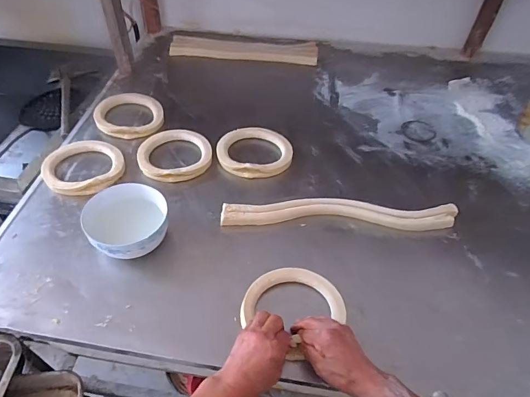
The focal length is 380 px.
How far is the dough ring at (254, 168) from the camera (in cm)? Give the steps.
Edges: (216, 153), (293, 153)
Physical size ~ 17.8 cm
Apparent size = 293 - 216 = 77 px
Distance from the camera = focal length * physical size / apparent size = 380 * 17.8 / 77 = 87.8 cm
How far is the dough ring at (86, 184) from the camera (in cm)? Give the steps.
Edges: (40, 168), (125, 168)
Physical size ~ 19.1 cm
Apparent size = 125 - 40 = 85 px
Distance from the camera = focal length * physical size / apparent size = 380 * 19.1 / 85 = 85.4 cm
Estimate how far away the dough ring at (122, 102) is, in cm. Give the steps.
Edges: (92, 116), (164, 116)
Physical size ~ 18.1 cm
Apparent size = 164 - 92 = 72 px
Distance from the camera = focal length * physical size / apparent size = 380 * 18.1 / 72 = 95.5 cm
